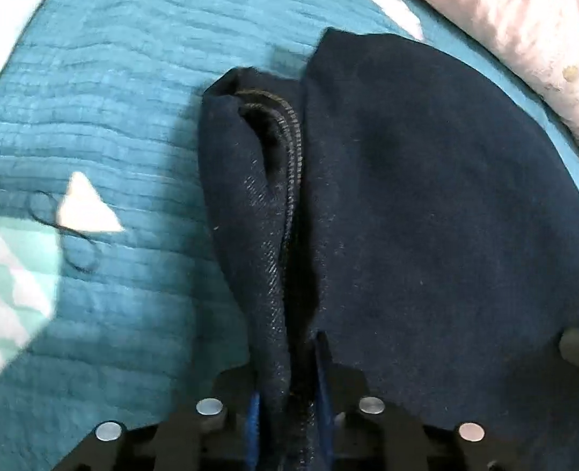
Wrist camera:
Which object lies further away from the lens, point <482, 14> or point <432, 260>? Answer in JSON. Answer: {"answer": "point <482, 14>"}
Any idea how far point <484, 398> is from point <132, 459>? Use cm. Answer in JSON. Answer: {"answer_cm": 19}
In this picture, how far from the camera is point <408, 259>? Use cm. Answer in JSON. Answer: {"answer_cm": 17}
